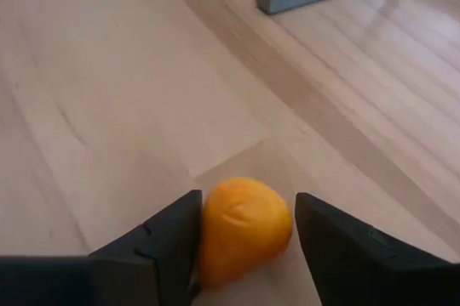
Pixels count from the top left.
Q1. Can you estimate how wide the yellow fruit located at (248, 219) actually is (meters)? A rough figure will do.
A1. 0.03 m

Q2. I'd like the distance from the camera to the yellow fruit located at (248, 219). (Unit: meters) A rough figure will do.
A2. 0.09 m

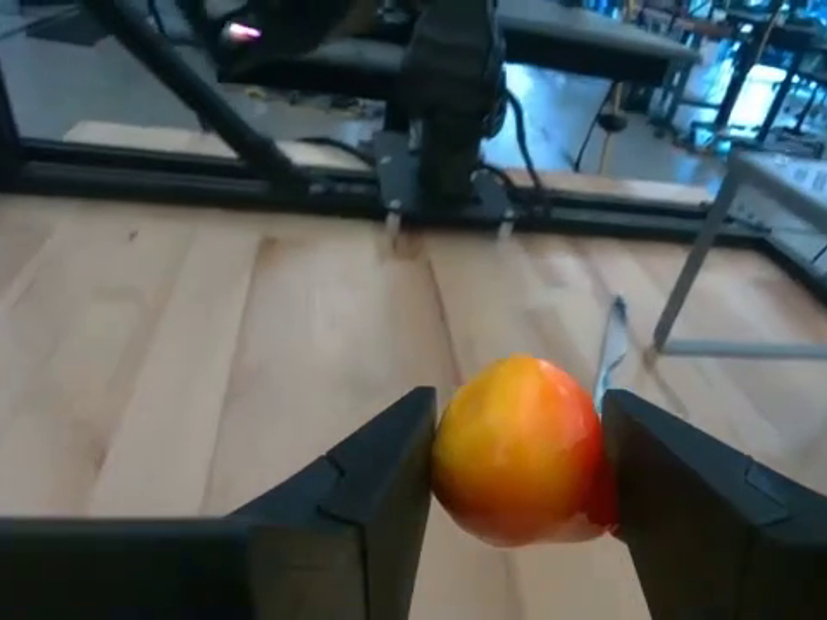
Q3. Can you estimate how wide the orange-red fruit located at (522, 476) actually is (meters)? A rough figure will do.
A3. 0.03 m

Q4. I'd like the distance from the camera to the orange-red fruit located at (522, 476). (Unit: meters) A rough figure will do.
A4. 0.08 m

